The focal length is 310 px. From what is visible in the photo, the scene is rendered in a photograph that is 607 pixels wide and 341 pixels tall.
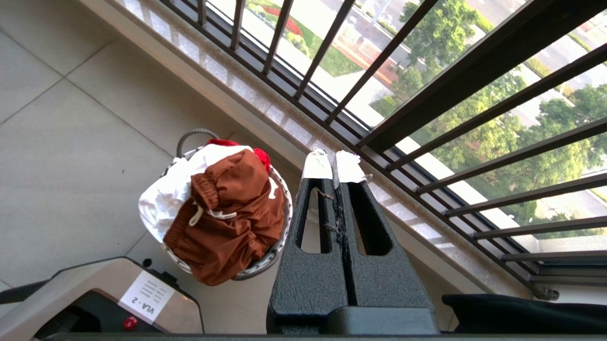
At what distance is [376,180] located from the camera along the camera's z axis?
3.679 ft

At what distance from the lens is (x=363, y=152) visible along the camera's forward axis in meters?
1.047

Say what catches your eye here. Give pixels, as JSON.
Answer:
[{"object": "white cloth", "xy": [166, 194]}, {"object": "laundry basket", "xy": [273, 255]}]

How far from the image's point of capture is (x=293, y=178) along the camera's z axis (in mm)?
1341
